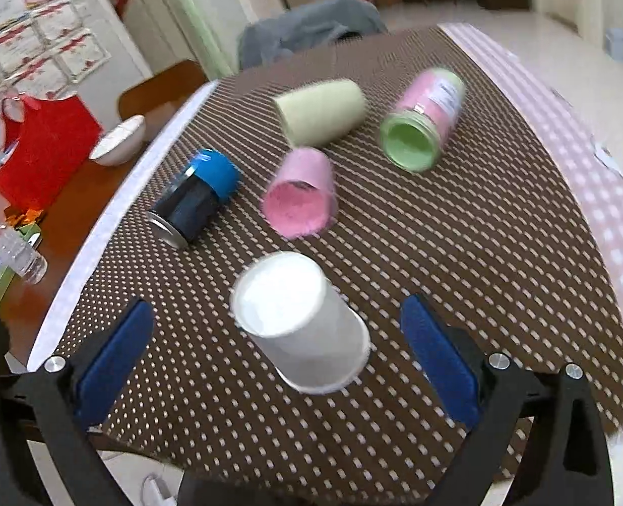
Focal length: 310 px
[INFO] range delta pixel (497,7) minus pixel (164,371): 202.7 centimetres
[INFO] pixel (226,72) camera distance: 209.4 centimetres
[INFO] viewer distance to pixel (35,355): 30.4 centimetres
[INFO] pixel (311,178) z distance from camera: 26.4 centimetres
